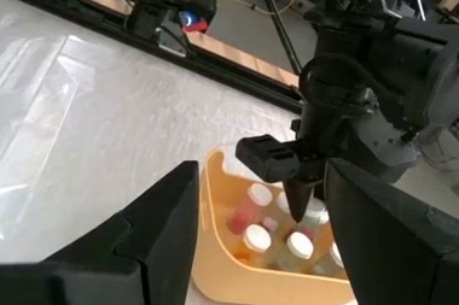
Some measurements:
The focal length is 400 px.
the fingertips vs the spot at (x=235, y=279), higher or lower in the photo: higher
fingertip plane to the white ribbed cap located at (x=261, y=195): 26.6 centimetres
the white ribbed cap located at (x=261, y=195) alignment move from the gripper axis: 2.0 centimetres to the right, then 17.1 centimetres down
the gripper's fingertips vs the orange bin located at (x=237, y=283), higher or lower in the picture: higher
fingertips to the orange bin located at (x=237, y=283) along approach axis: 16.7 centimetres
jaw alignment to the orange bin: 0.6 centimetres to the left, then 19.6 centimetres down
